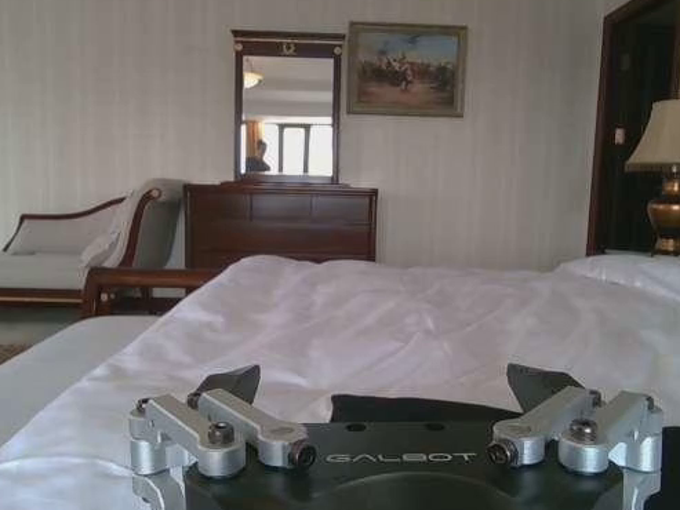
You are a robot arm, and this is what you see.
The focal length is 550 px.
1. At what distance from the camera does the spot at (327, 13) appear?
around 12.0 ft
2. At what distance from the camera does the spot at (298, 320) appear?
around 3.3 ft
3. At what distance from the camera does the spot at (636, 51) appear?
around 11.7 ft
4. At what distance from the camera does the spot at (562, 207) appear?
around 12.6 ft
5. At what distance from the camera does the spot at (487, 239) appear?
around 12.6 ft
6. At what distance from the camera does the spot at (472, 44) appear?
around 12.1 ft
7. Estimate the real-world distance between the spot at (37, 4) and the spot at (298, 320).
around 12.0 ft
